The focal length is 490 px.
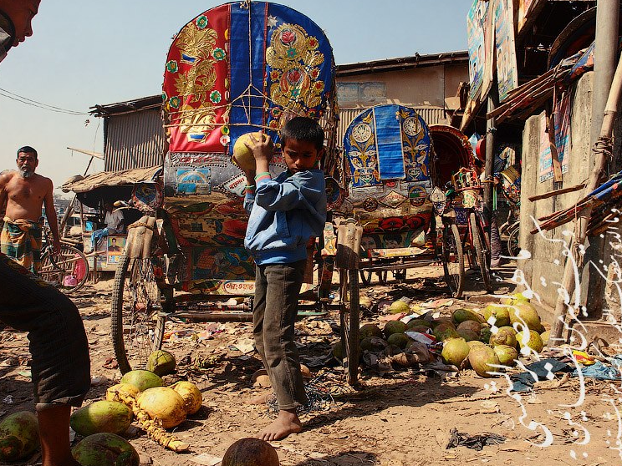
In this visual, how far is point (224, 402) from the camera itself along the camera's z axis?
12.1ft

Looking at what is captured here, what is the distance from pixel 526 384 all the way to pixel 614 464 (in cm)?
129

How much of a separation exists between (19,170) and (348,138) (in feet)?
16.5

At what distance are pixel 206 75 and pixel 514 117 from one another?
4104 millimetres

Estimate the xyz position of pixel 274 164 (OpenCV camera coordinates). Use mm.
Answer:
(-301, -570, 4065)

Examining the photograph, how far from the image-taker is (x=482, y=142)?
14.3 m

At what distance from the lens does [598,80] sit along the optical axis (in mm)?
4439

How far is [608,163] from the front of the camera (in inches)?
175

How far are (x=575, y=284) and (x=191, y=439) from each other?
3.53 metres

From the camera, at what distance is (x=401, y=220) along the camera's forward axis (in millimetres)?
7840

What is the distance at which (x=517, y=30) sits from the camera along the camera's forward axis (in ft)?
28.2

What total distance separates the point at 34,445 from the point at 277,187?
6.57 feet

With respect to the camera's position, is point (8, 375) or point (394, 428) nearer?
point (394, 428)

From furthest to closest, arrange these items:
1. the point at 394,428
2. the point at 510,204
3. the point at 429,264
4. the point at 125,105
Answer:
the point at 125,105 > the point at 510,204 > the point at 429,264 > the point at 394,428

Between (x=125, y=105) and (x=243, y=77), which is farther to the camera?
(x=125, y=105)

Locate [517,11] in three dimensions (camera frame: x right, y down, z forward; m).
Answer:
(3.57, -3.83, 8.50)

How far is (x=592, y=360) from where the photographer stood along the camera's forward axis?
4151mm

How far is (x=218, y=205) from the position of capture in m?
4.19

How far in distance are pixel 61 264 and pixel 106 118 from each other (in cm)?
1425

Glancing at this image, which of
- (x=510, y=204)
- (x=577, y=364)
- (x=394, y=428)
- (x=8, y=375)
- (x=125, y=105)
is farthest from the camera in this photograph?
(x=125, y=105)

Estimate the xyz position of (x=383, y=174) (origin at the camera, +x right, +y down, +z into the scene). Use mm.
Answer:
(1192, -959, 8123)

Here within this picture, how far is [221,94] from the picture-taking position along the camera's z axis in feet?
13.8

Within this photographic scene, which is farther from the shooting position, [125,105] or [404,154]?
[125,105]
